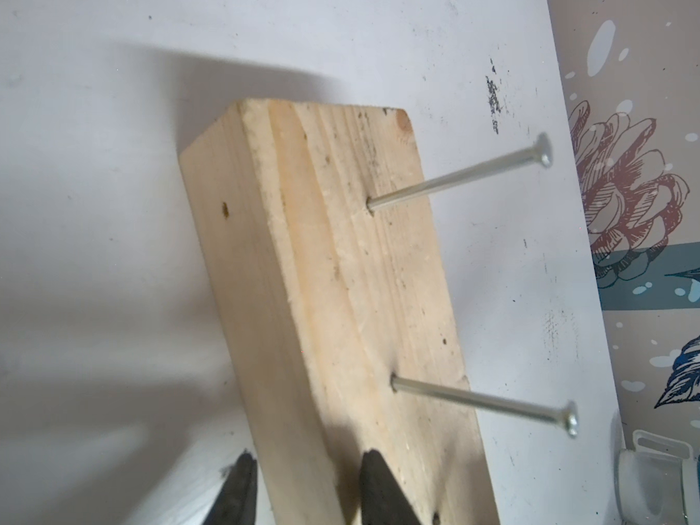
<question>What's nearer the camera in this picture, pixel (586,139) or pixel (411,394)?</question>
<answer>pixel (411,394)</answer>
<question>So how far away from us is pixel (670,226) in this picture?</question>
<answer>0.548 m</answer>
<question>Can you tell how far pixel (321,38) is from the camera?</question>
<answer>0.167 m</answer>
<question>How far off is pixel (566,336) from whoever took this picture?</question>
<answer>0.411 m</answer>
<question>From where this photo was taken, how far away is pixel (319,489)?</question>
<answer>0.092 m</answer>
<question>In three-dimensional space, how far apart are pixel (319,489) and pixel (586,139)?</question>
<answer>0.667 m</answer>
